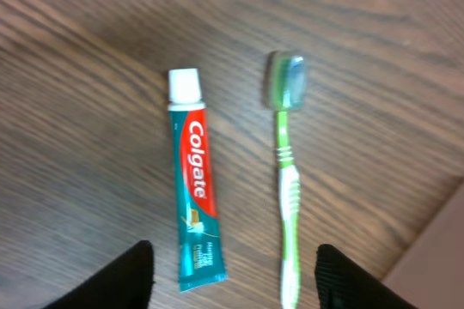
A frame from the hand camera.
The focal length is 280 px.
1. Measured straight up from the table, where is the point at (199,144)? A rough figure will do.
2 cm.
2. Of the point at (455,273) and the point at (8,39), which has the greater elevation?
The point at (455,273).
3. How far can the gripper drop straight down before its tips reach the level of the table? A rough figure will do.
10 cm.
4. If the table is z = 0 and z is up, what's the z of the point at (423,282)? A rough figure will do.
3 cm.
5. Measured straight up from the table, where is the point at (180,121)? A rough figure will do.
2 cm.
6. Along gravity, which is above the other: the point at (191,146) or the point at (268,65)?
The point at (191,146).
